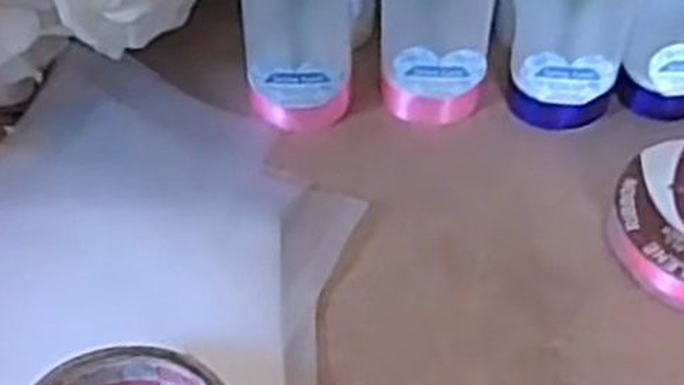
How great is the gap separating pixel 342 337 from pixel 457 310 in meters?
0.05

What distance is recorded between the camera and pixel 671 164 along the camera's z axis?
49.1 centimetres

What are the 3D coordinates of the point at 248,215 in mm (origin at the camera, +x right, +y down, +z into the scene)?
(-44, 11, 478)

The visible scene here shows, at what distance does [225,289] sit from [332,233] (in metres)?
0.06

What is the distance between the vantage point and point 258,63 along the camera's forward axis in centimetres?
50.4

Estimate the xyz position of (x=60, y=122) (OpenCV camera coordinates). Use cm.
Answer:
(-14.0, -3.4, 51.3)

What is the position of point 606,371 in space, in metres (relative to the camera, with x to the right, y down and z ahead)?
(0.112, 0.076, 0.429)

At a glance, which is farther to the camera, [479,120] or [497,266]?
[479,120]

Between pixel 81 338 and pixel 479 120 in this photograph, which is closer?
pixel 81 338

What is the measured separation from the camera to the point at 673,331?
444 millimetres

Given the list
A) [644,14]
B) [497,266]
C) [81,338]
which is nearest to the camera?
[81,338]

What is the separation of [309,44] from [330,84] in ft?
0.08

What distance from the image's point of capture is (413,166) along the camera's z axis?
1.668 feet

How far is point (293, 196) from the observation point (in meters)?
0.49

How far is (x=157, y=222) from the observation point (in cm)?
47.1

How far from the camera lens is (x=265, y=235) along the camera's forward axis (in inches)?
18.49

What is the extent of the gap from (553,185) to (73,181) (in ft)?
0.76

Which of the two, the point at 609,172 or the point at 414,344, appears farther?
the point at 609,172

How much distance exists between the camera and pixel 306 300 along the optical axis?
445 millimetres

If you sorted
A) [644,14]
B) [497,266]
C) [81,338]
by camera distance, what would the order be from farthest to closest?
1. [644,14]
2. [497,266]
3. [81,338]

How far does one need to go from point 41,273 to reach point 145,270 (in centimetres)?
4.4

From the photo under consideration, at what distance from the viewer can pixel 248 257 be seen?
459mm

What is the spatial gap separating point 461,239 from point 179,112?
6.34 inches
